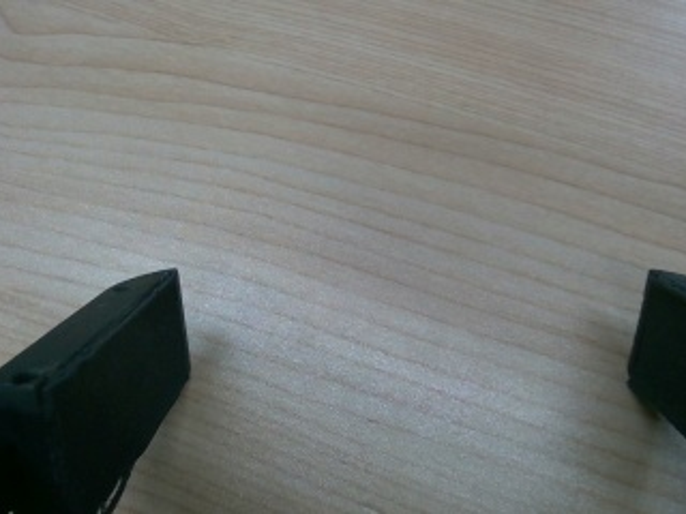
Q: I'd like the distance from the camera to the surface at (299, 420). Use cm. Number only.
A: 9.5
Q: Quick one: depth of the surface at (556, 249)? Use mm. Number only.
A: 110
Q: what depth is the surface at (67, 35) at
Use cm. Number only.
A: 14.9
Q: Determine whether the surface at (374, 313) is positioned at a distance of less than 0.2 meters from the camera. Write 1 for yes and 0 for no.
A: 1
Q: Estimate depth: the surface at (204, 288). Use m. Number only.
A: 0.109
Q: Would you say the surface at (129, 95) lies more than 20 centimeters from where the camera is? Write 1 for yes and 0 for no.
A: 0
